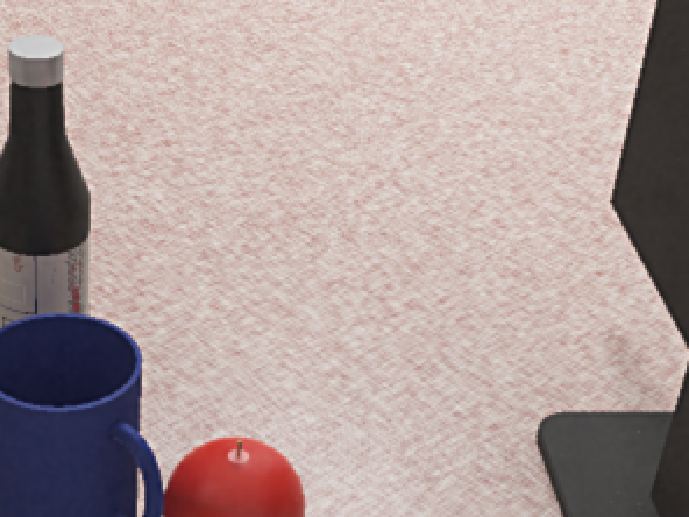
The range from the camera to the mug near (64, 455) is 75.2 centimeters.
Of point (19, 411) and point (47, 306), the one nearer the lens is point (19, 411).
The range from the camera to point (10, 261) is 84.4 centimeters.
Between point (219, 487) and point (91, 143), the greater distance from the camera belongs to point (91, 143).
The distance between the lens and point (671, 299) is 92.4 centimeters.
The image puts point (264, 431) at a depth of 90.9 centimeters.
